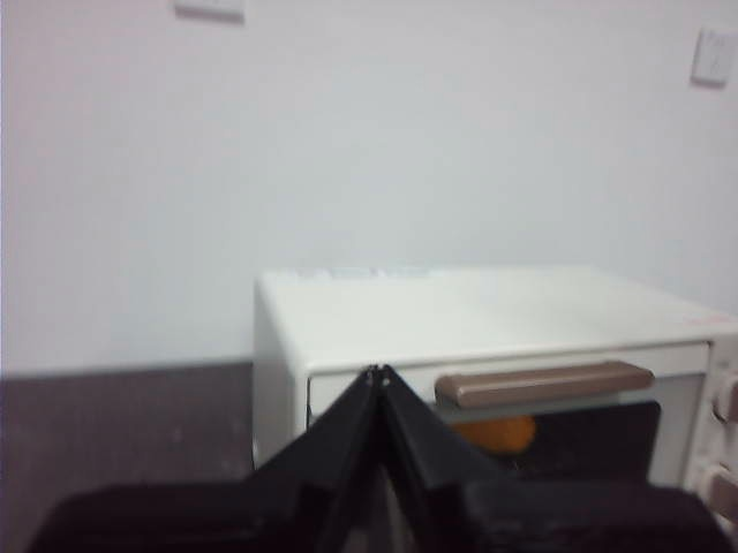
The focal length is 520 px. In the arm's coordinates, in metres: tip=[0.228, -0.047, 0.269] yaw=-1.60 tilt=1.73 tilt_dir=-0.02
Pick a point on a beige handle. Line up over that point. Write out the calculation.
Beige handle: at (498, 388)
Spot straight below the gripper: below the picture
Offset right in the picture ≈ 0.068 m
Offset up in the picture ≈ 0.156 m
Picture right, in the arm's axes = (cos(yaw), sin(yaw)) = (cos(-1.60), sin(-1.60)) = (-0.029, -1.000)
Picture up, in the arm's axes = (-sin(yaw), cos(yaw)) = (1.000, -0.029)
Move = offset right × picture right + offset up × picture up = 0.068 × (-0.029, -1.000) + 0.156 × (1.000, -0.029) = (0.154, -0.073) m
Goal = tip + move = (0.228, -0.047) + (0.154, -0.073) = (0.382, -0.120) m
Length of the move = √(0.154² + (-0.073)²) = 0.170 m
Already lined up (within 0.02 m)? 0.170 ≥ 0.02, so no
